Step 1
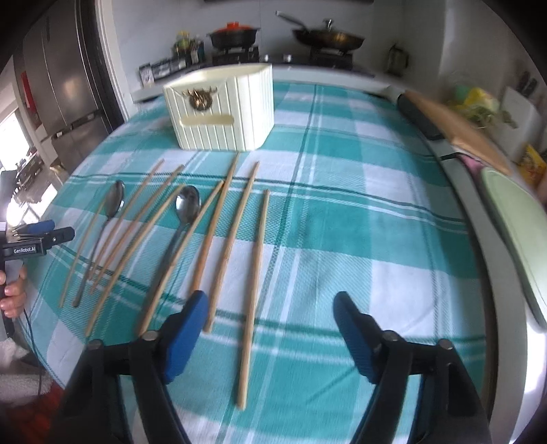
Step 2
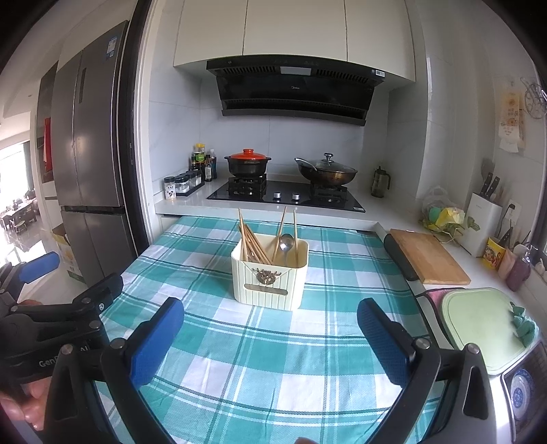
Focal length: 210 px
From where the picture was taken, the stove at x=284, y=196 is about 1037 millimeters away.
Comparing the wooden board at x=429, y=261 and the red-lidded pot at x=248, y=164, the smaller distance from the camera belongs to the wooden board.
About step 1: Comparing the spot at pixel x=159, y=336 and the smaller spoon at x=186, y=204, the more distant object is the smaller spoon at x=186, y=204.
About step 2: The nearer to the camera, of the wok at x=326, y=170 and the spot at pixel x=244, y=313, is the spot at pixel x=244, y=313.
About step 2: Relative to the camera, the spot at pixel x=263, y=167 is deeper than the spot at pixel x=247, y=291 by 627 millimeters.
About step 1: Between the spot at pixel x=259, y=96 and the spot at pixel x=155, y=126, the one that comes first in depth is the spot at pixel x=259, y=96.
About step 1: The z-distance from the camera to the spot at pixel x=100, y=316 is 163 millimeters.
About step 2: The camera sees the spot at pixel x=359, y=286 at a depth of 540 millimeters.
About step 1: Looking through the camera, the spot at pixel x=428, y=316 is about 153 millimeters away.
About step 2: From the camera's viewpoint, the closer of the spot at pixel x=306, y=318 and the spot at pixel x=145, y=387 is the spot at pixel x=145, y=387.
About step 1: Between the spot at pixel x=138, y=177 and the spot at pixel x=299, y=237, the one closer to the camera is the spot at pixel x=299, y=237.
